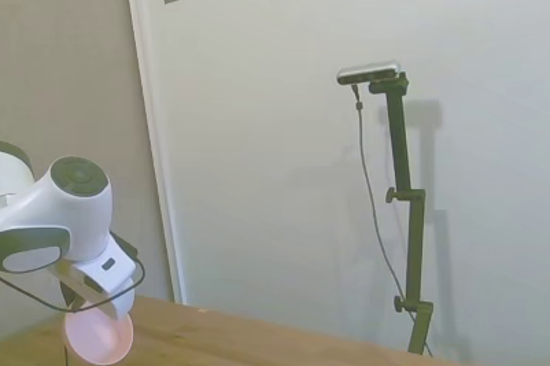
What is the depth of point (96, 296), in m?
0.806
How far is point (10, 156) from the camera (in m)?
0.694
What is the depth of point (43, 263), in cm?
67.5
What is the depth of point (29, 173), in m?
0.706
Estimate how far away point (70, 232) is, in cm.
67.4
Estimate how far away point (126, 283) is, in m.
0.785
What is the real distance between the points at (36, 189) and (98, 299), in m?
0.229
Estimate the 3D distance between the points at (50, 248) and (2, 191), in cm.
9.1
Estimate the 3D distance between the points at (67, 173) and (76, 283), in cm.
22.8
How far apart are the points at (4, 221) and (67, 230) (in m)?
0.075
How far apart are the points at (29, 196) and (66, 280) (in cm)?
22.3
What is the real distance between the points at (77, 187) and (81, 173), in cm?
2.4
